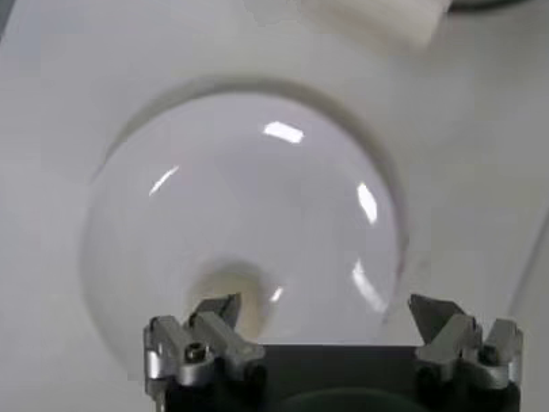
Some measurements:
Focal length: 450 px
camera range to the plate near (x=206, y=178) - 45.3 centimetres
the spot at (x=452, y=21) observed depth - 46.6 centimetres
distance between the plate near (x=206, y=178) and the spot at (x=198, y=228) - 5.1 centimetres
